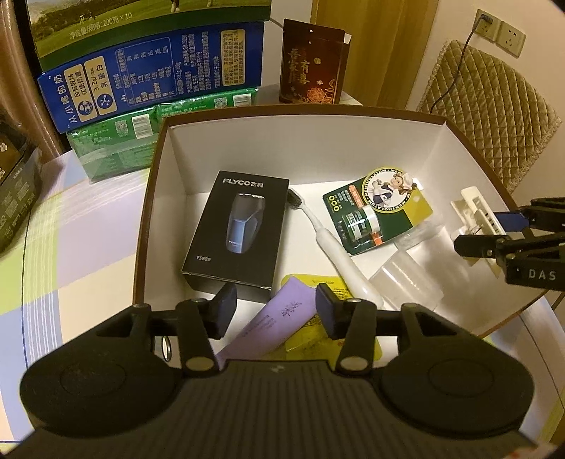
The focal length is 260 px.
Input: Out of the point at (54, 179) and the point at (316, 341), which is closer in?
Output: point at (316, 341)
Input: Looking at this photo, what's the depth of the point at (159, 182)? I need it in meters. Just the number.
Output: 0.197
Input: Is the point at (206, 242) nearer to the camera than the point at (329, 59), or the other way round?
Output: point at (206, 242)
Input: Estimate the camera's range to the point at (159, 96). I need it in meters. Just the number.
Output: 0.266
Input: I want to know how far the point at (464, 317) is from the camera. I need it in meters. Just the number.
Output: 0.234
Input: How far does the point at (206, 242) sit from the point at (316, 341)? I need it in meters. Just the number.
Output: 0.132
